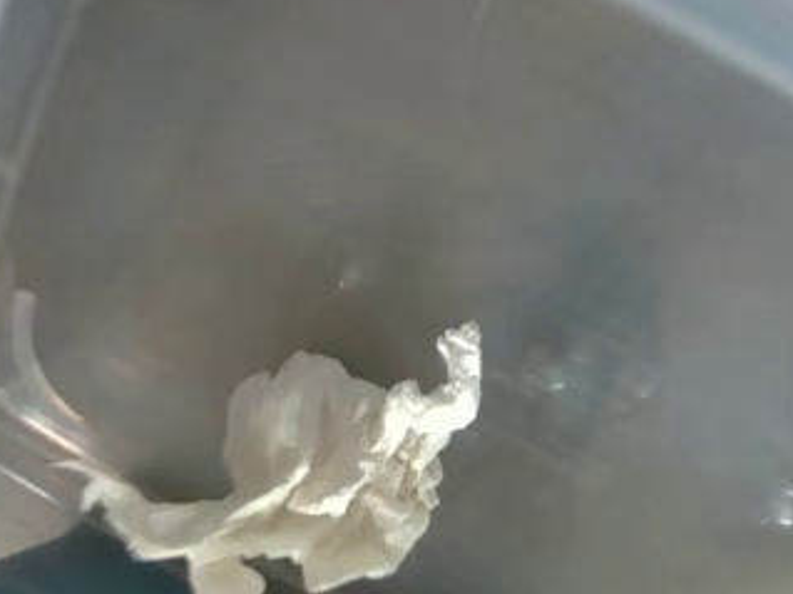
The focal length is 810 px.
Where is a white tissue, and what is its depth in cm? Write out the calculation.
Position in the image: (334, 443)
Edge pixels: (156, 558), (477, 406)
Size in the image = sqrt((477 - 156)^2 + (558 - 406)^2) = 355 px
Actual size: about 7.5 cm
Depth = focal length * actual size / size in the image = 810 * 7.5 / 355 = 17.1 cm
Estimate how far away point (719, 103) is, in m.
0.18
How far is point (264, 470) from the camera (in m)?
0.17
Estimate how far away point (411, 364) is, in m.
0.20
